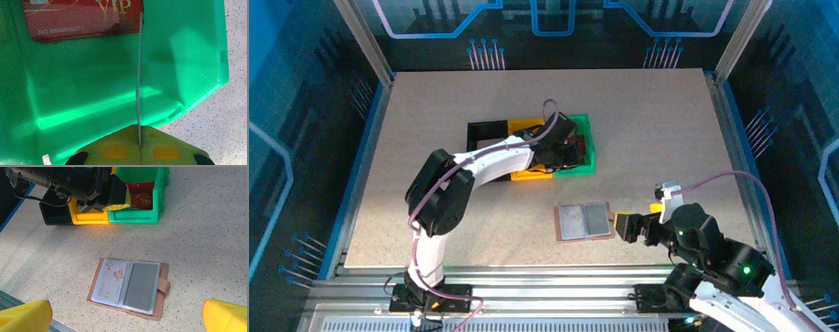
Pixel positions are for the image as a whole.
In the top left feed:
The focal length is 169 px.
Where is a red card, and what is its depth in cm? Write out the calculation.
Location: (81, 4)
Edges: (22, 6), (143, 6)
Size in the image = 143 - 22 = 121 px
Real size ≈ 8.7 cm
Distance from the camera = focal length × real size / size in the image = 169 × 8.7 / 121 = 12.2 cm
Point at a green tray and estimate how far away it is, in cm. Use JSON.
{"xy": [185, 34], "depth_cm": 11.3}
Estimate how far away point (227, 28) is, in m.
0.22
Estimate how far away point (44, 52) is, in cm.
11.8
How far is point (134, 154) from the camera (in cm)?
6.2
